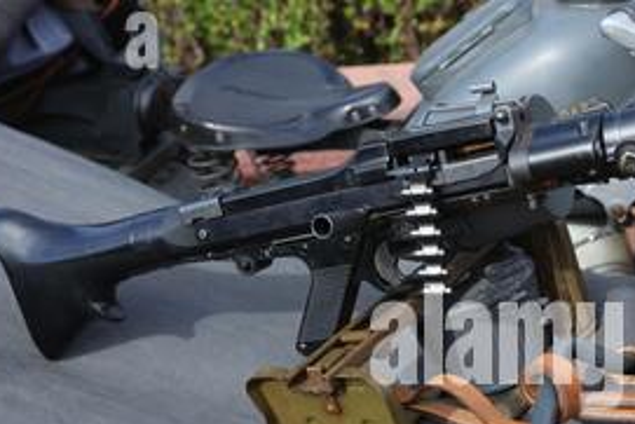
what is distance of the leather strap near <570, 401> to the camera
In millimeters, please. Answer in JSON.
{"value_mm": 1548}
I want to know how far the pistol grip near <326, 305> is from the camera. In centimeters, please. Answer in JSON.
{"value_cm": 172.3}
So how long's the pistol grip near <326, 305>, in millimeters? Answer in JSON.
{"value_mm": 106}
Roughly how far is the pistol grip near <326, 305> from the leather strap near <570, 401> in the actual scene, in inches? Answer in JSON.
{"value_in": 13.0}
